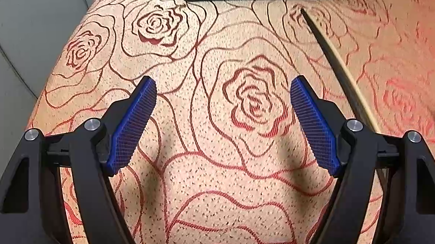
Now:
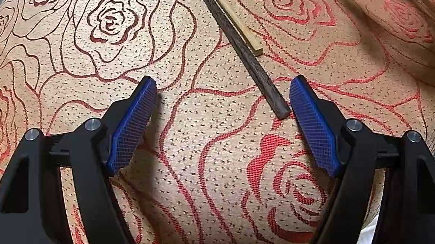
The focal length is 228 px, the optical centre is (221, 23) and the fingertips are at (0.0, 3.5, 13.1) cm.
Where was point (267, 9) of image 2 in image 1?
[396, 121]
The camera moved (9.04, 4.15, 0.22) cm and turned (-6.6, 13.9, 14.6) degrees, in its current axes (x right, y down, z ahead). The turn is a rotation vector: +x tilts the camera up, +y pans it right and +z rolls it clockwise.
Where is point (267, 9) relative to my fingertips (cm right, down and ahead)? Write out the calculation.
In image 1: (396, 121)
Lens distortion: too large to triangulate
Depth by eye ≈ 17.6 cm
Right of the camera = (x - centre x) × depth / focal length = (267 - 221) × 17.6 / 228 = 3.6 cm
Down from the camera = (y - centre y) × depth / focal length = (9 - 23) × 17.6 / 228 = -1.1 cm
Offset = (right, down, depth) - fingertips = (3.6, -1.1, 17.6) - (0.0, 3.5, 13.1) = (3.6, -4.6, 4.5) cm
Is that point where the fingertips would close? no
